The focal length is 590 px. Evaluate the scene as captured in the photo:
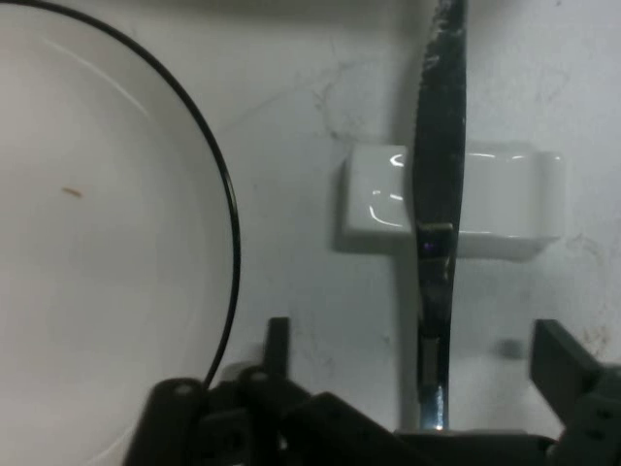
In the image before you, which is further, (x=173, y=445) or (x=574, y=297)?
(x=574, y=297)

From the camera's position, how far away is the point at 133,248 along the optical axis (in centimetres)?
21.1

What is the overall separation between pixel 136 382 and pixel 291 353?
5.5 centimetres

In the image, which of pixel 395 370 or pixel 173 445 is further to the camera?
pixel 395 370

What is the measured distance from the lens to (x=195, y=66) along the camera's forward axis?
0.221 metres

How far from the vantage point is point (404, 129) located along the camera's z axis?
8.45 inches

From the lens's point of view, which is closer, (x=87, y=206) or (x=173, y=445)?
(x=173, y=445)

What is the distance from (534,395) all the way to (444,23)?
12.8 centimetres

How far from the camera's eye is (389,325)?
0.206 meters

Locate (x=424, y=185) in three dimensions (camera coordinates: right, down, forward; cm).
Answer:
(3.7, -1.5, 19.1)

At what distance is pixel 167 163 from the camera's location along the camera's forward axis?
8.38 inches

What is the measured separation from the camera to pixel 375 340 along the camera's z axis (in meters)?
0.206

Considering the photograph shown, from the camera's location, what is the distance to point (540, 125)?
21.3 centimetres

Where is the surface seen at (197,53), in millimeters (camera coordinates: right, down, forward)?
(-43, -67, 222)

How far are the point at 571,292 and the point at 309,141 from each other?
0.106 m

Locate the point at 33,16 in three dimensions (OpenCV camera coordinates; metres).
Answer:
(-0.097, -0.076, 0.208)

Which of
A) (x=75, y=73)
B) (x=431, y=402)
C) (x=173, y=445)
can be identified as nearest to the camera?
(x=173, y=445)

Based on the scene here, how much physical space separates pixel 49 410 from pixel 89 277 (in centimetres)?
4.7

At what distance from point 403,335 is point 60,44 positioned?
161 millimetres

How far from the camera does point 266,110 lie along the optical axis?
0.218m

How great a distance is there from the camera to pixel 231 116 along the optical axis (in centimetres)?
21.8

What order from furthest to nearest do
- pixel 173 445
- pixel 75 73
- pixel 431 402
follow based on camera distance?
pixel 75 73 > pixel 431 402 > pixel 173 445
